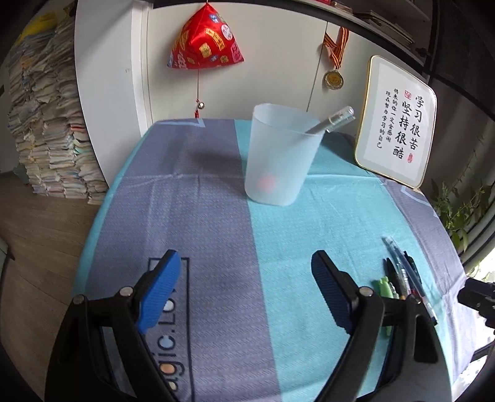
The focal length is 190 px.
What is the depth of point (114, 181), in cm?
21.0
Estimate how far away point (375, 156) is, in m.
0.296
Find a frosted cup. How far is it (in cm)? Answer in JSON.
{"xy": [281, 155], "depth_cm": 16.9}
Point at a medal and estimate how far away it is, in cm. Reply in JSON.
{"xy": [334, 81], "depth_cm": 47.1}
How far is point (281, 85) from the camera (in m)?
0.499
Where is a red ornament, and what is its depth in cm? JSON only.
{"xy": [205, 44], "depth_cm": 28.8}
